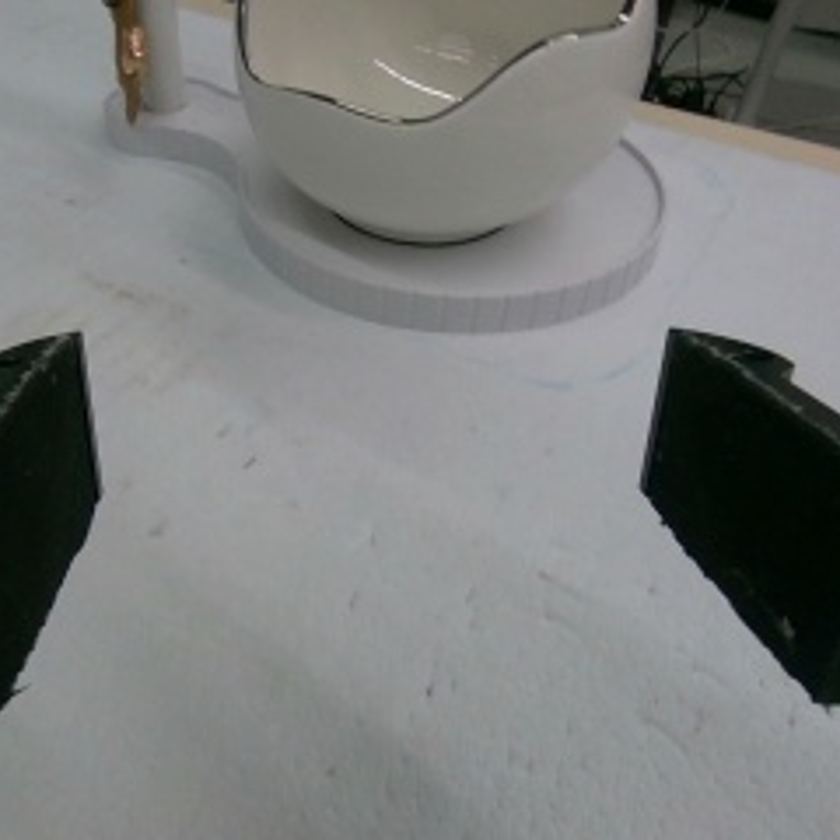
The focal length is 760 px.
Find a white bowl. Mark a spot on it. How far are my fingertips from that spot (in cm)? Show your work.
Where the fingertips would meet: pixel (370, 463), depth ≈ 11.2 cm
White bowl: pixel (477, 113), depth ≈ 20.7 cm
Forward = object depth − fingertip depth = 20.7 − 11.2 = 9.5 cm
Right of the fingertips ≈ 3.7 cm
Down from the fingertips ≈ -9.0 cm
Distance = √(forward² + right² + down²) = √(9.5² + 3.7² + (-9.0)²) = 13.6 cm
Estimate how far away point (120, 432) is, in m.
0.22
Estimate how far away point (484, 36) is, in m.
0.29
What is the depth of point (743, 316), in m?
0.26
